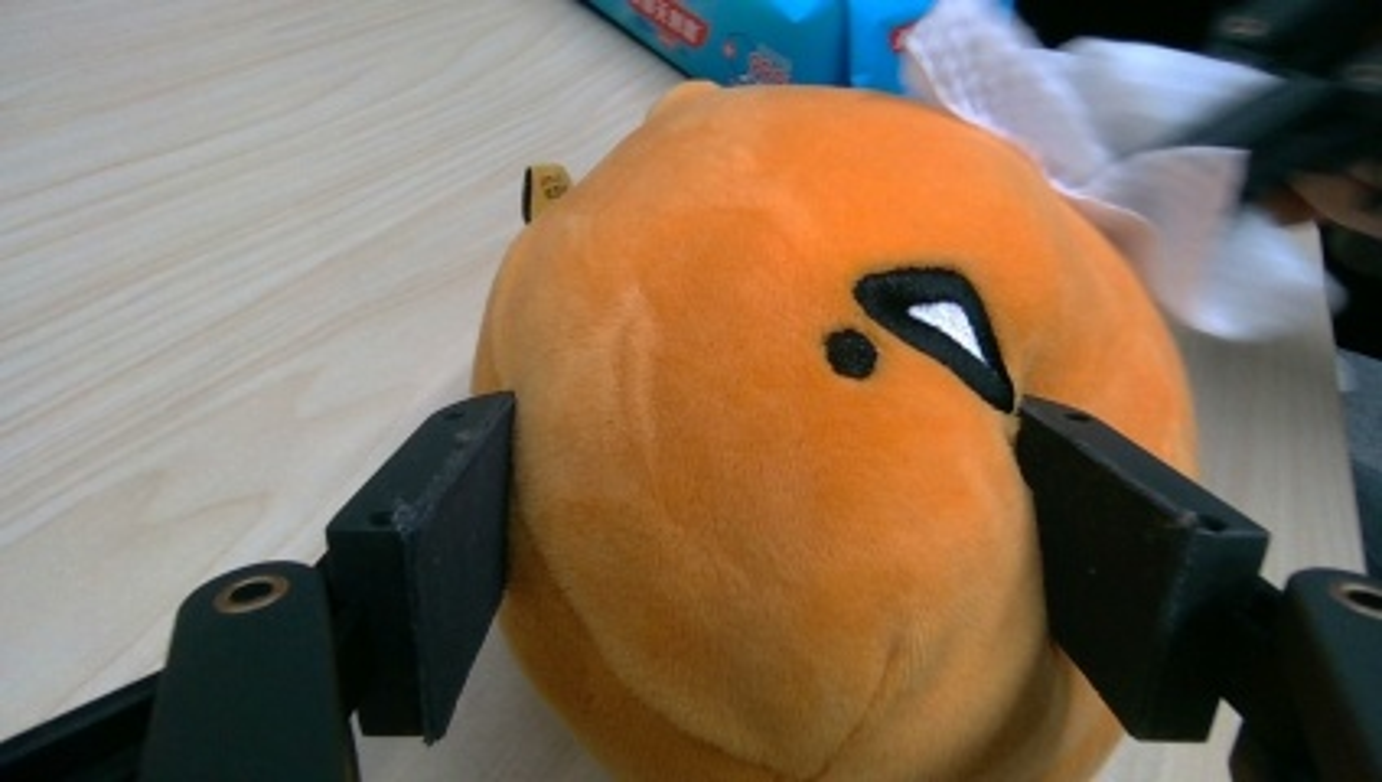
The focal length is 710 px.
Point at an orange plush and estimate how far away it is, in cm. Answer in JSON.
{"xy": [809, 285], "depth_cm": 7.9}
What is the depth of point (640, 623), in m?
0.07
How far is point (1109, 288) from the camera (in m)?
0.10
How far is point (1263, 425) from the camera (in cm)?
22.4
